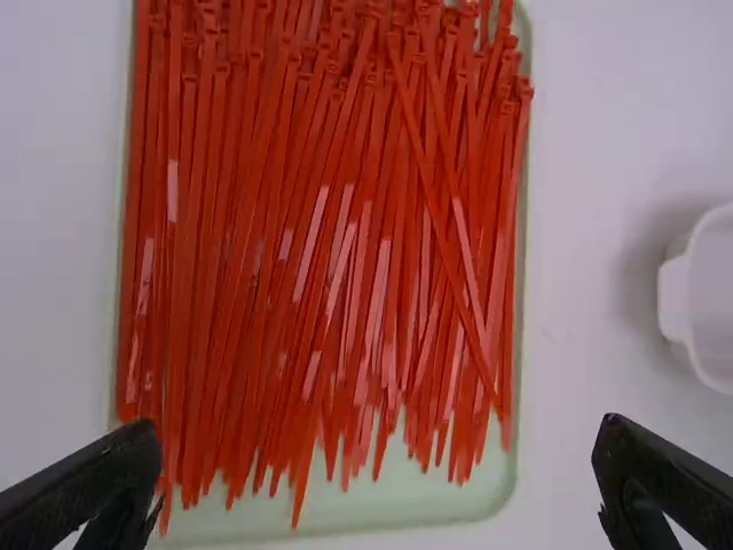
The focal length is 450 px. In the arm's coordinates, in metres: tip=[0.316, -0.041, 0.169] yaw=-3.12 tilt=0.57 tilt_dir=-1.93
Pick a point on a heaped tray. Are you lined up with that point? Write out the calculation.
Heaped tray: at (408, 497)
Going straight down, the gripper lands at: (306, 356)
Offset right in the picture: about 0.071 m
Offset up in the picture: about -0.100 m
Picture right, in the arm's axes = (cos(yaw), sin(yaw)) = (cos(-3.12), sin(-3.12)) = (-1.000, -0.022)
Picture up, in the arm's axes = (-sin(yaw), cos(yaw)) = (0.022, -1.000)
Move = offset right * picture right + offset up * picture up = 0.071 * (-1.000, -0.022) + (-0.100) * (0.022, -1.000) = (-0.073, 0.098) m
Goal = tip + move = (0.316, -0.041) + (-0.073, 0.098) = (0.243, 0.057) m
Distance to move = sqrt((-0.073)^2 + 0.098^2) = 0.122 m
Lined up (within 0.02 m)? 0.122 >= 0.02, so no
